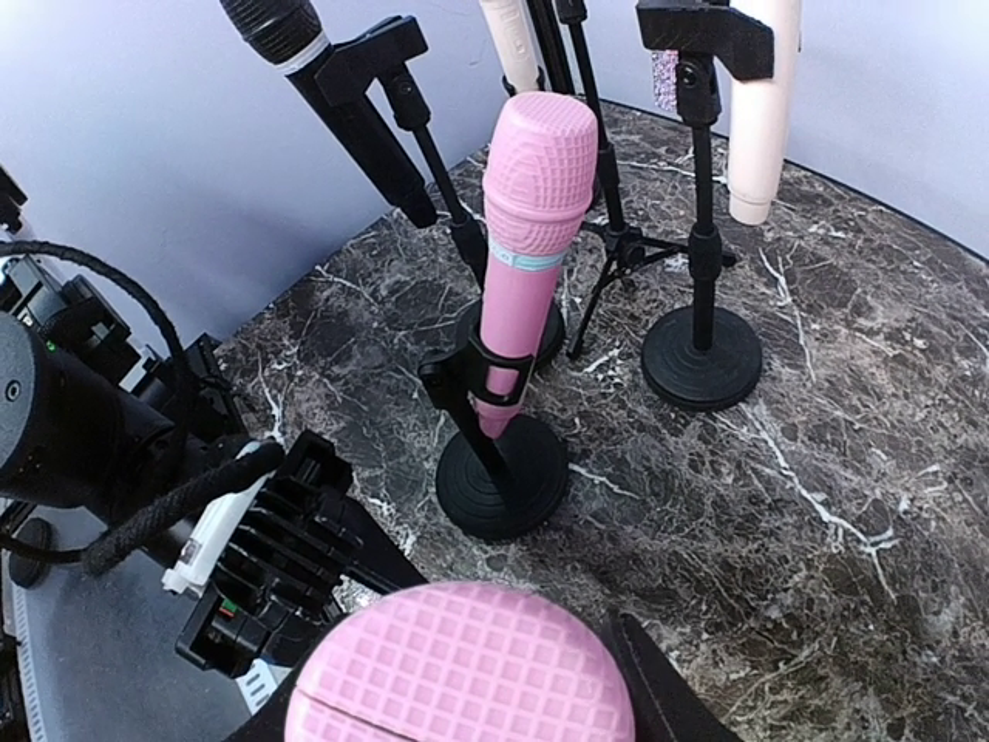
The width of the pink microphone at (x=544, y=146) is 3.8 cm.
